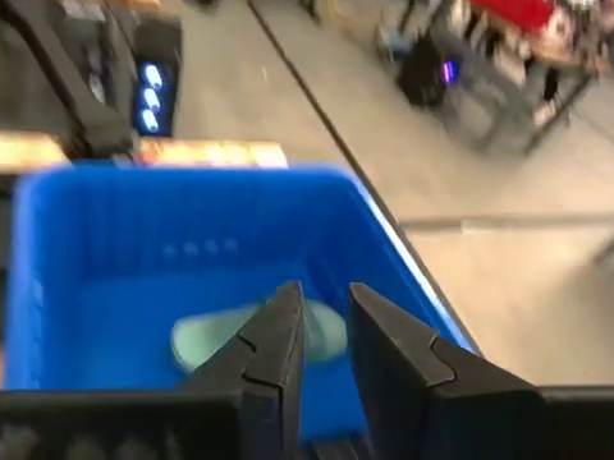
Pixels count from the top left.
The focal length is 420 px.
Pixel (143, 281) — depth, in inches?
24.3 inches

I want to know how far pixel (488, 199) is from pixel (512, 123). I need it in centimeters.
90.7 centimeters

